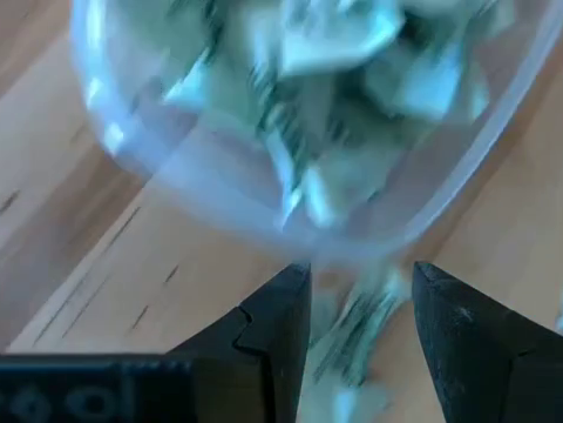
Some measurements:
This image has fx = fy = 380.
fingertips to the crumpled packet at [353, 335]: 29 mm
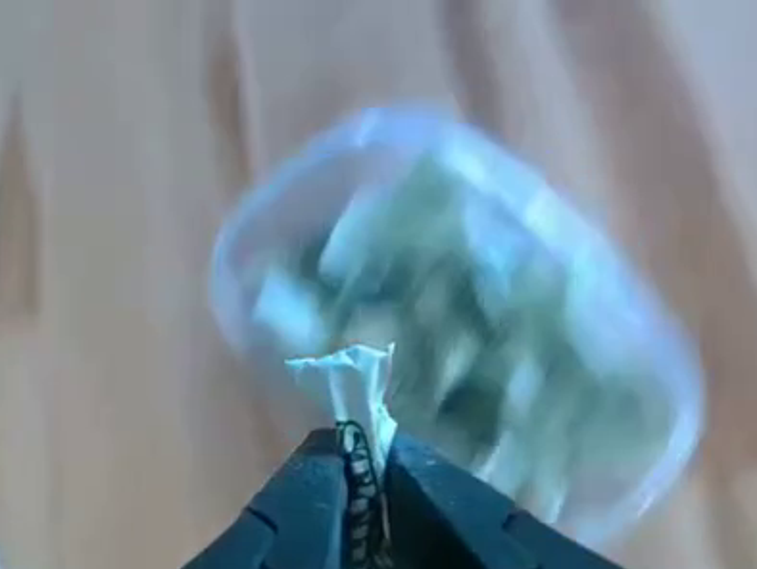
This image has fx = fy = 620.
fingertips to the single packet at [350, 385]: 16 mm
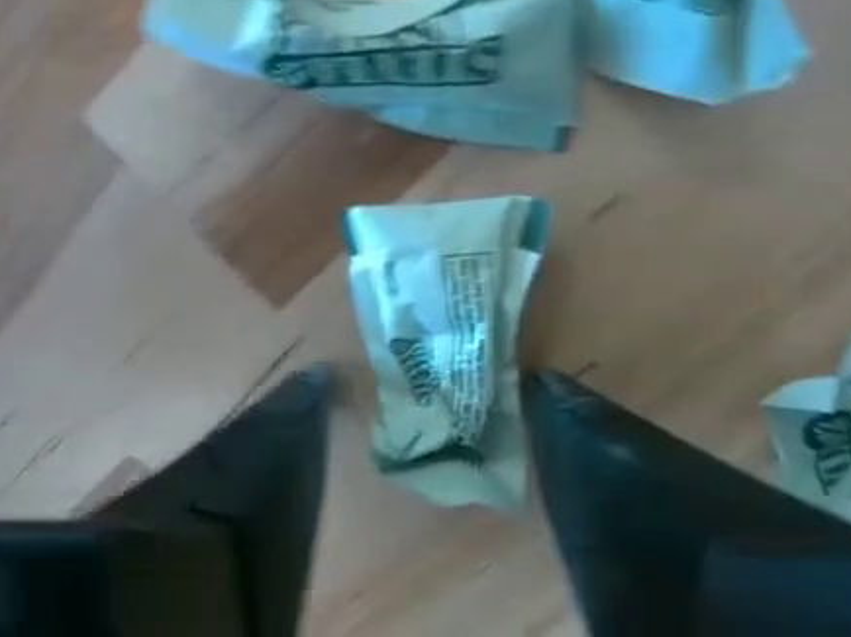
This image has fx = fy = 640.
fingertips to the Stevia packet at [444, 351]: 19 mm
